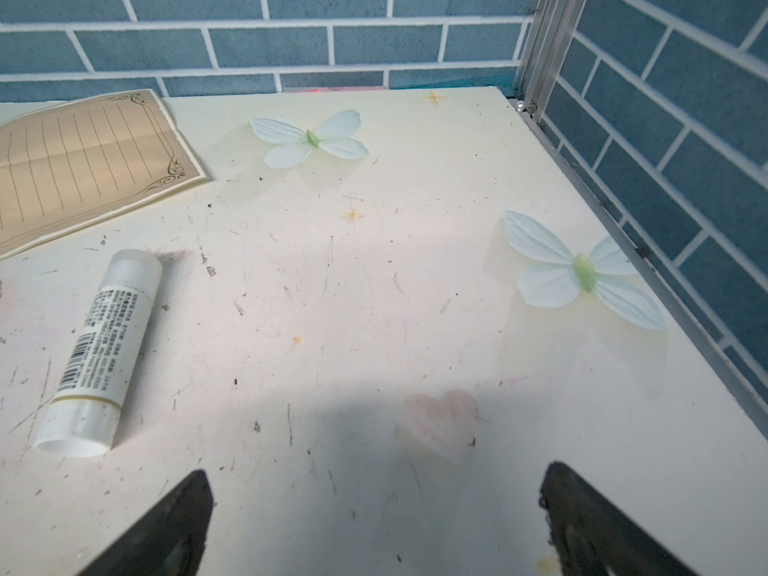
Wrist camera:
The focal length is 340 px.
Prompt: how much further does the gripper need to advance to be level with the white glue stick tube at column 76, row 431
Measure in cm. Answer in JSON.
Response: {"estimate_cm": 3.6}

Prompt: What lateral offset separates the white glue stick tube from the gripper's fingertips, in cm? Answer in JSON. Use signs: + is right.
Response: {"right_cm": -11.7}

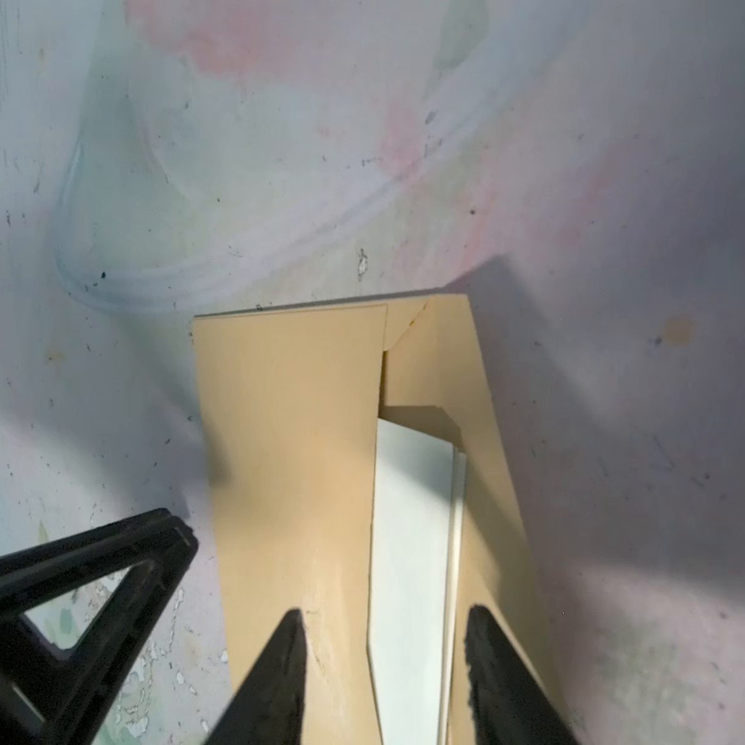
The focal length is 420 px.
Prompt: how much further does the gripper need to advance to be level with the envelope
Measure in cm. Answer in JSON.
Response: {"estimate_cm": 7.4}

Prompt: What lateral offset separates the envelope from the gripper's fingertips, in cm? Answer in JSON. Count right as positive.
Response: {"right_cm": -2.6}

